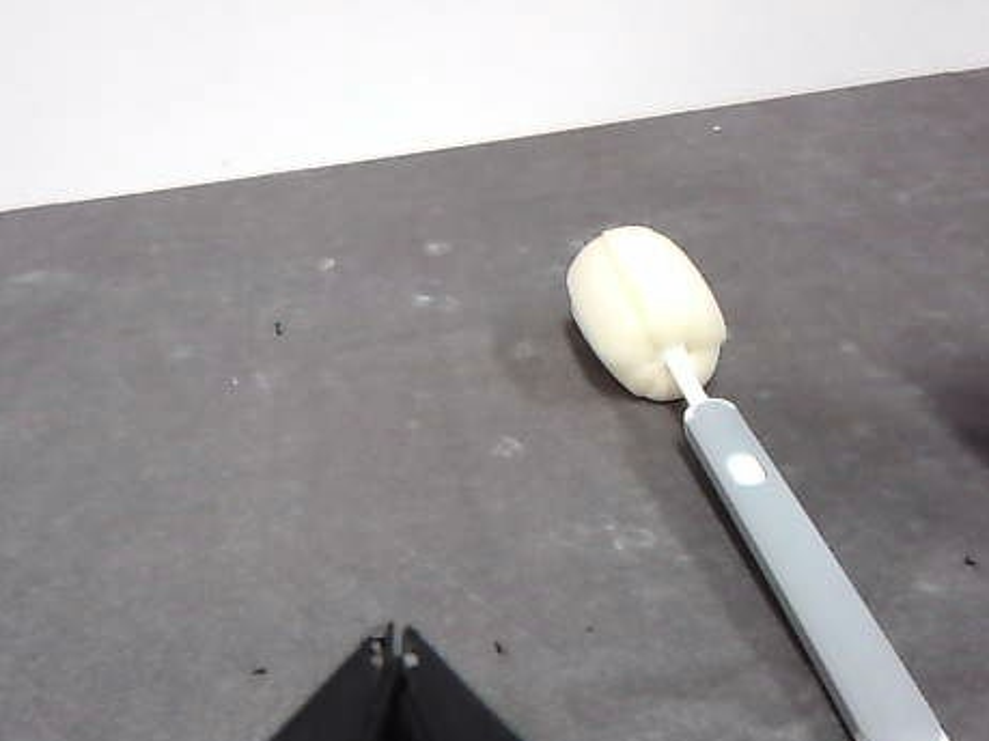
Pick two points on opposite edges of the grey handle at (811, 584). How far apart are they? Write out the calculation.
True size ≈ 1.9 cm
Endpoints: (783, 602), (840, 568)
Size in pixels = √((840 − 783)² + (602 − 568)²) = 66 px
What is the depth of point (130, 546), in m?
0.358
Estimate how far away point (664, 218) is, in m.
0.561
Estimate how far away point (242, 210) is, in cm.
66.6
